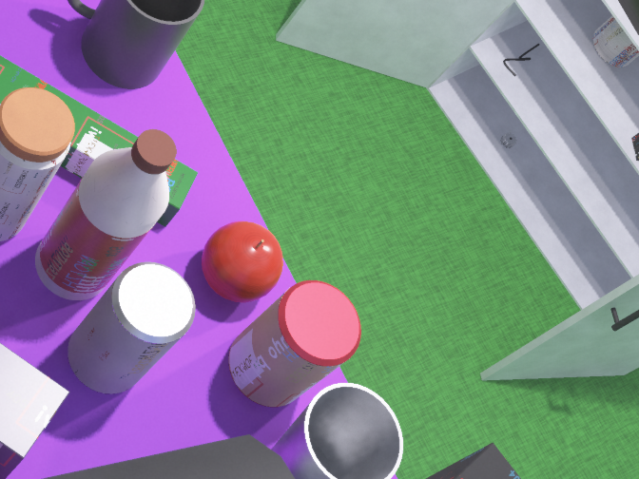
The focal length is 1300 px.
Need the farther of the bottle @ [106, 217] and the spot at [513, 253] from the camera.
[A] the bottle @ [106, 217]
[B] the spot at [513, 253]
B

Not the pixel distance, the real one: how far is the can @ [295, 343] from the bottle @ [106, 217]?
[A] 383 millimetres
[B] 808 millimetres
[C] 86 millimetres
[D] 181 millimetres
D

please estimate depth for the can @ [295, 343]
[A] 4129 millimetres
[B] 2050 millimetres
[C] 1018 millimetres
C

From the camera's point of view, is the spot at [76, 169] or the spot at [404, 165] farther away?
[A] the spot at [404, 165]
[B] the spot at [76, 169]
A

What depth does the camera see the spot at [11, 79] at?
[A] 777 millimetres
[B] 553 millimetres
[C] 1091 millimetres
C

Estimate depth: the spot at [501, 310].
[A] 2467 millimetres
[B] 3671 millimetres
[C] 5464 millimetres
A

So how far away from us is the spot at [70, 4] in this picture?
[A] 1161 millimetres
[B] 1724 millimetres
A

